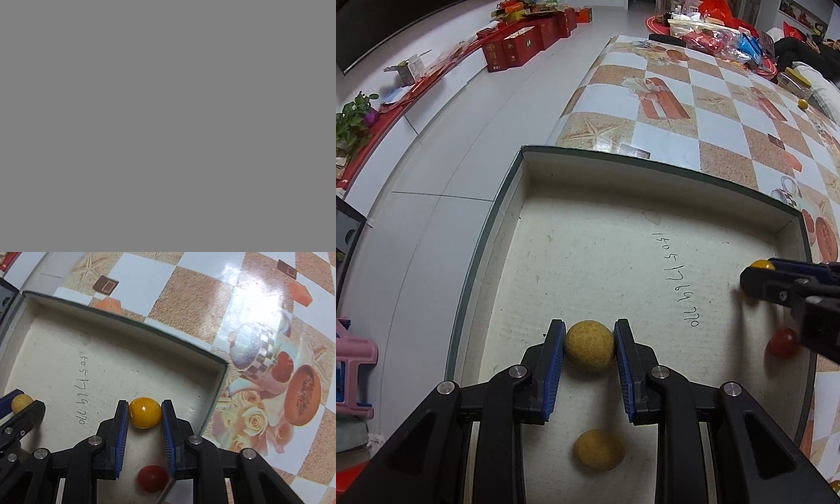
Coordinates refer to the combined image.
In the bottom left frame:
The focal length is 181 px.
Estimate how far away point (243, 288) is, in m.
0.142
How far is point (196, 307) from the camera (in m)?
0.150
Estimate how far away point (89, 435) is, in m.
0.138
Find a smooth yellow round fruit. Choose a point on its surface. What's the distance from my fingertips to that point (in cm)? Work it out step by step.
Where the fingertips would meet: at (145, 410), depth ~ 12.9 cm
Smooth yellow round fruit: at (145, 412), depth ~ 11.4 cm
Ahead = object depth - fingertip depth = 11.4 - 12.9 = -1.5 cm
Right of the fingertips ~ 0.0 cm
Down from the fingertips ~ -0.3 cm
Total distance = sqrt(ahead**2 + right**2 + down**2) = sqrt((-1.5)**2 + 0.0**2 + (-0.3)**2) = 1.5 cm
